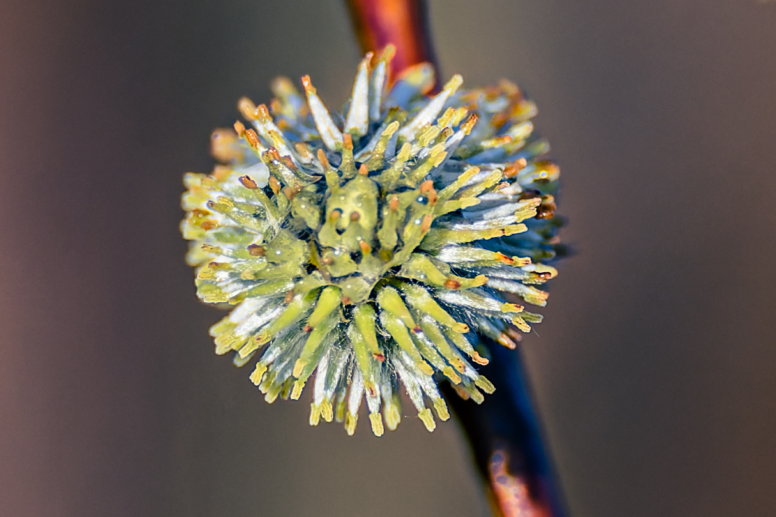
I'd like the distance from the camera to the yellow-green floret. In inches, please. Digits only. 1.1
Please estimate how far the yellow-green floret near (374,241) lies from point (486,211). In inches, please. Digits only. 0.2
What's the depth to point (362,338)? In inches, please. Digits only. 1.1
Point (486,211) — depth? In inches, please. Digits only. 1.2
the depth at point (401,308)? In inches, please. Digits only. 1.1
